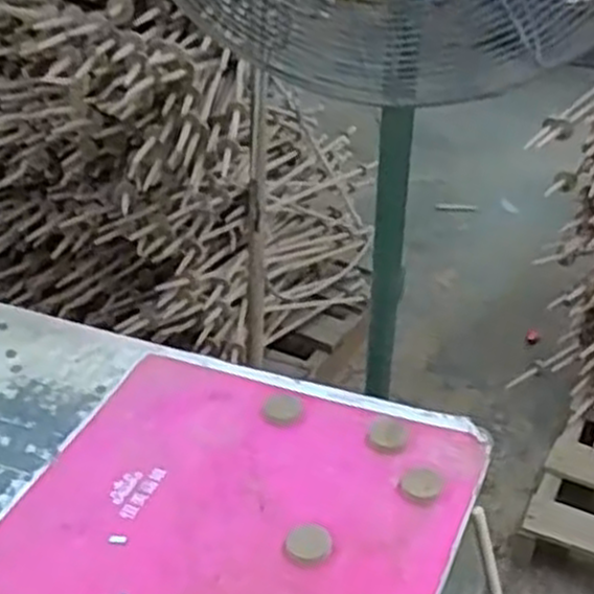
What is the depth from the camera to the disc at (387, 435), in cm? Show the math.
Edge pixels: (366, 436), (409, 436)
True size across the view ≈ 3.9 cm
Size in pixels = 409 - 366 = 43 px
Focal length ≈ 820 px
Distance = focal length * true size / size in pixels = 820 * 3.9 / 43 = 74.4 cm
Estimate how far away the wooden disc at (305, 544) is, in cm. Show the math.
Edge pixels: (283, 544), (332, 544)
True size across the view ≈ 3.9 cm
Size in pixels = 332 - 283 = 49 px
Distance = focal length * true size / size in pixels = 820 * 3.9 / 49 = 65.3 cm
